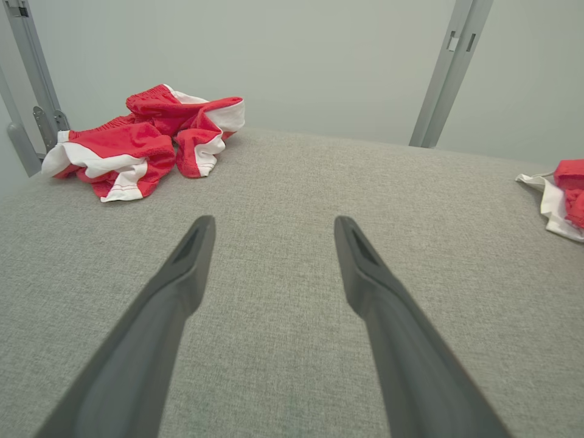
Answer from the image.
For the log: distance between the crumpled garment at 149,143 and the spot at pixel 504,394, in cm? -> 33.7
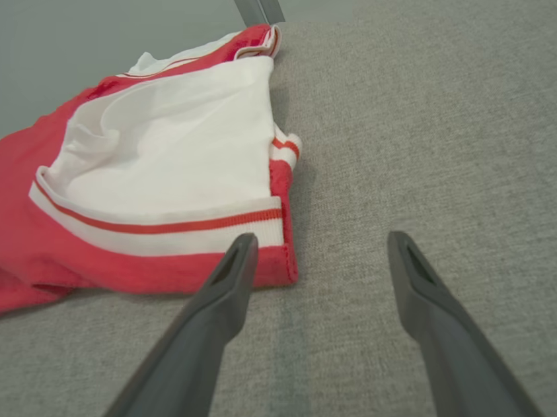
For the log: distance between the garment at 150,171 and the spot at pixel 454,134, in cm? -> 14.5
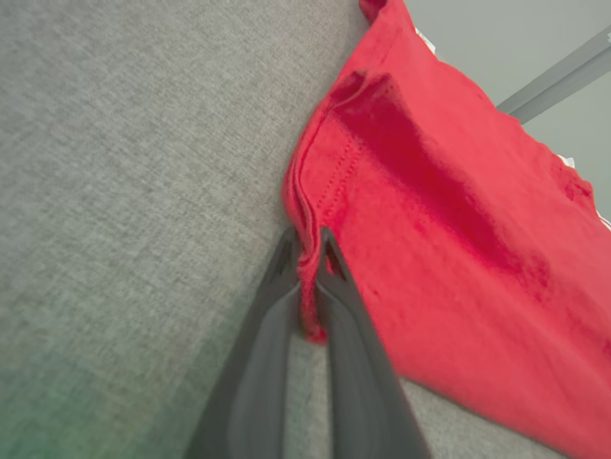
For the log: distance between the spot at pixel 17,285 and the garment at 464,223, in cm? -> 15.8
